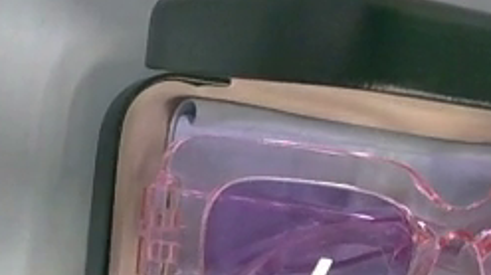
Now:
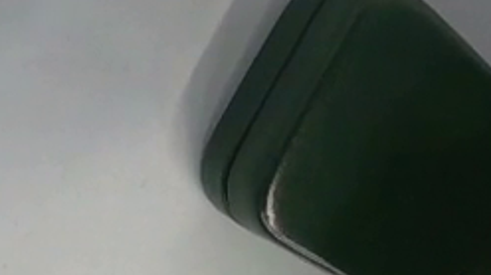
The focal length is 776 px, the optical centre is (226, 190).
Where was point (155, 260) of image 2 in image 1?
out of view
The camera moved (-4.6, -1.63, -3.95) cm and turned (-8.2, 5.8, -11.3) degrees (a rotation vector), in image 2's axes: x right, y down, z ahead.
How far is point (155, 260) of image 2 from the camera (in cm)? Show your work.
Same point in image 1: out of view, so can't triangulate
Depth ≈ 20.3 cm
